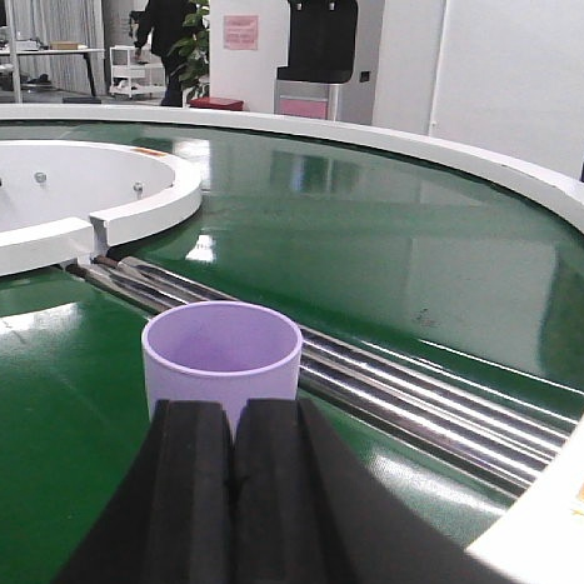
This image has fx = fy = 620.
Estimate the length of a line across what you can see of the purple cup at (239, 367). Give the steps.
True span ≈ 7.2 cm
Edge pixels: (143, 356), (298, 374)
Span in pixels = √((298 - 143)² + (374 - 356)²) = 156 px
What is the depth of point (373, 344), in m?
0.504
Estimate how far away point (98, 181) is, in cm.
108.7
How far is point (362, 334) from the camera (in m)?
0.519
